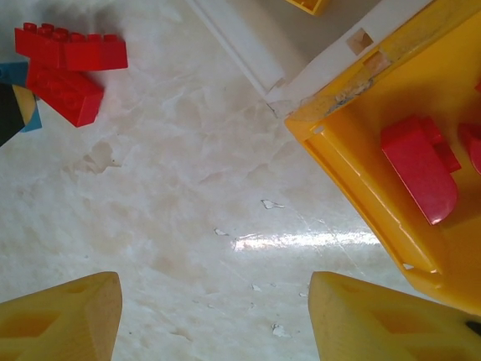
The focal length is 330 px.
Suppose a robot must pull the orange bin at column 364, row 185, not push it, so it ends up further off-centre in the image. Which side of the orange bin at column 364, row 185 should the gripper hold, left or right? right
To tap the blue lego at column 6, row 71 on the edge nearest to the gripper, which edge should the gripper aim for, right or left as seen by the camera? right
If the orange bin at column 364, row 185 were pushed to the left in the image, would it end up nearer the photo's centre? yes
